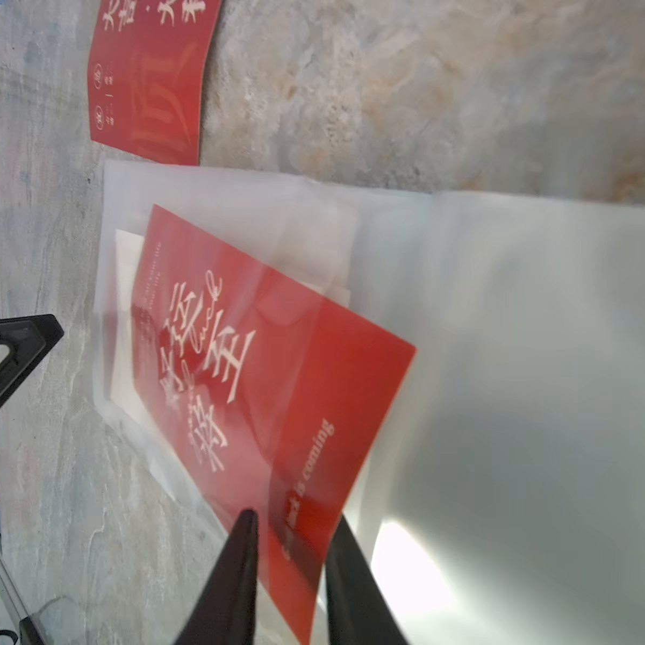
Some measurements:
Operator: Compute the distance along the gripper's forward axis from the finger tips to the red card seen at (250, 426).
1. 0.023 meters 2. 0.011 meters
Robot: 1. 0.023 meters
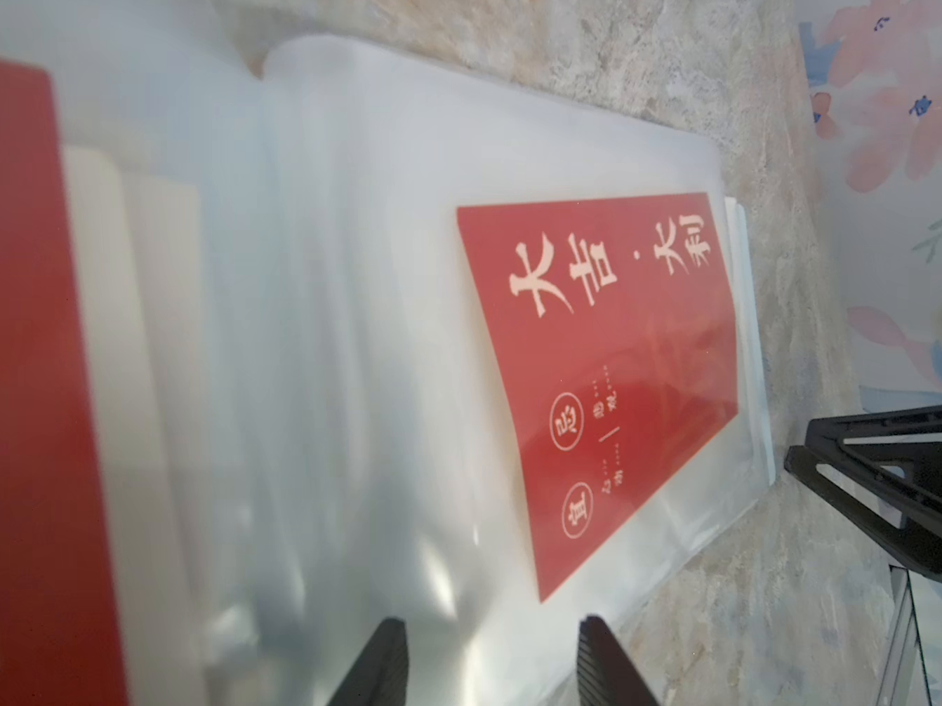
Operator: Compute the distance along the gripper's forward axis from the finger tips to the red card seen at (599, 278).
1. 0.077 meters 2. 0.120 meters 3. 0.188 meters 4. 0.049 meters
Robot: 1. 0.077 meters
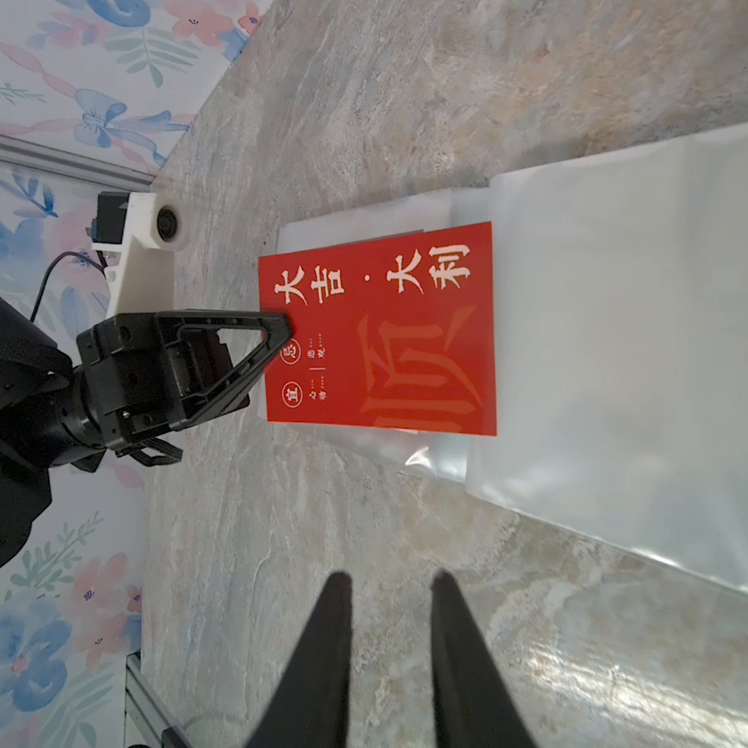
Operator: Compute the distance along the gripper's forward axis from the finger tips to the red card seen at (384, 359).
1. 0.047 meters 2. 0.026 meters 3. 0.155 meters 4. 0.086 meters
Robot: 3. 0.155 meters
